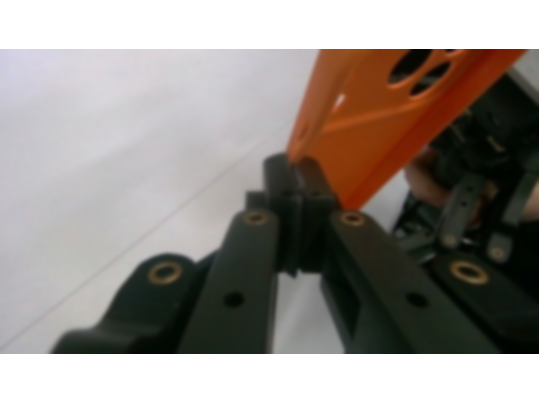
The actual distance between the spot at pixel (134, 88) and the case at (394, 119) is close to 248 millimeters.
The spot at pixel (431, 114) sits 132 millimeters from the camera.
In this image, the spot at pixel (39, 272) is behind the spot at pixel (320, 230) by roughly 87 millimeters.
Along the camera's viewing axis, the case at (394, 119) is 129 millimeters out.
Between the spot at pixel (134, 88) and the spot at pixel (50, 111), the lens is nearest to the spot at pixel (50, 111).
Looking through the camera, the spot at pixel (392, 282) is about 56 millimeters away.
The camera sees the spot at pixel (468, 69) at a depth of 114 millimeters.
